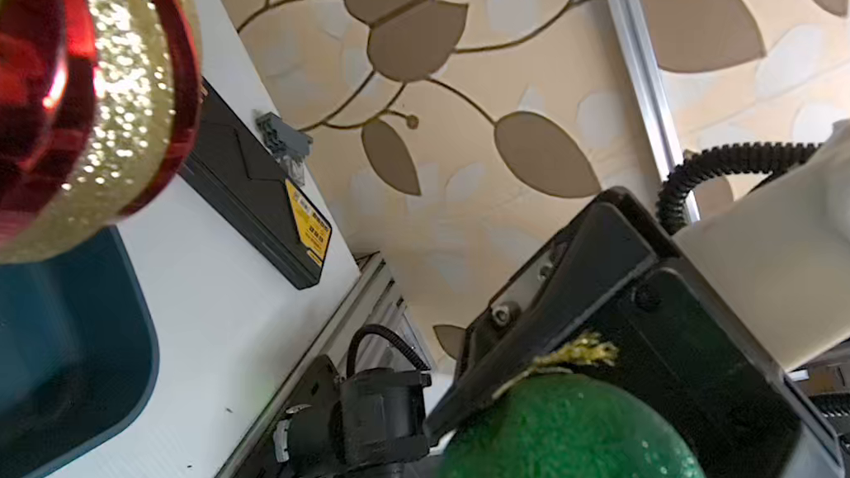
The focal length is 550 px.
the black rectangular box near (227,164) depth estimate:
20.6 inches
